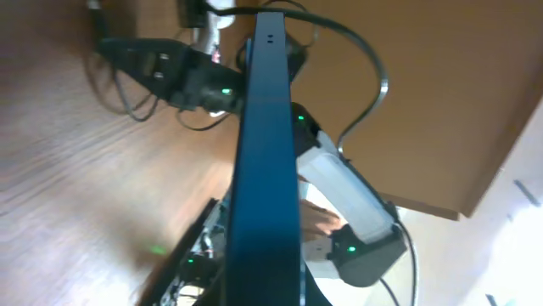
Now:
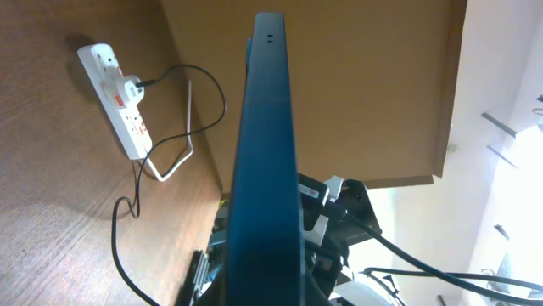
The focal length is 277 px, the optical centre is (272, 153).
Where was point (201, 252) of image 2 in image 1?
[217, 202]
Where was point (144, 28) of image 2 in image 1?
out of view
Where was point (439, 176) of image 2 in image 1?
[467, 216]
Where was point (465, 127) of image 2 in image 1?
[492, 188]
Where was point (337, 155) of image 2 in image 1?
[372, 160]
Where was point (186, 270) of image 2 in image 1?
[200, 212]
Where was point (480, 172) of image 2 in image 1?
[491, 237]
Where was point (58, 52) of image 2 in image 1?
out of view
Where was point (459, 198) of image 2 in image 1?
[459, 255]
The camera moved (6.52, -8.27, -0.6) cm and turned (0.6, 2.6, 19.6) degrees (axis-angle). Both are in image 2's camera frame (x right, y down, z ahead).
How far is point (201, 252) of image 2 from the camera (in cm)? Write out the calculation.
Match in image 1: (217, 202)
Lens distortion: small
With the camera's turn undone = (217, 202) rotated by (-0.6, -2.6, -19.6) degrees = (224, 223)
Shift in y = 223 - 252 = -29 px
Pixels from centre = 223 - 153 = 70 px
Depth = (focal length * move down - pixels from centre * move ahead) / shift = (277 * (-8.27) - 70 * (-0.6)) / (-29) = (-2290.79 - (-42)) / (-29) = -2248.79 / (-29) = 77.5 cm
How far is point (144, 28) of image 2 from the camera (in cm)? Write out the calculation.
Match in image 1: out of view, so can't triangulate
Depth ~ 64.7 cm
